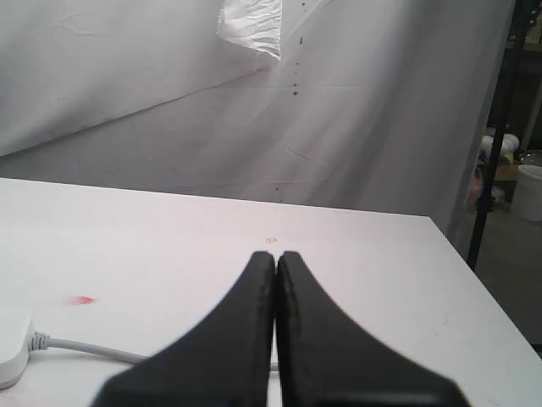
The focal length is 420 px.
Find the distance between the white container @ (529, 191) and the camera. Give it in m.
2.456
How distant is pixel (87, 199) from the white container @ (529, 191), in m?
2.541
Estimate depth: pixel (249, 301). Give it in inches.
3.4
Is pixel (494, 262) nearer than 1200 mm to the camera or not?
No
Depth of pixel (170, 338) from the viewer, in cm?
40.0
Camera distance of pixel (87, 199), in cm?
66.1
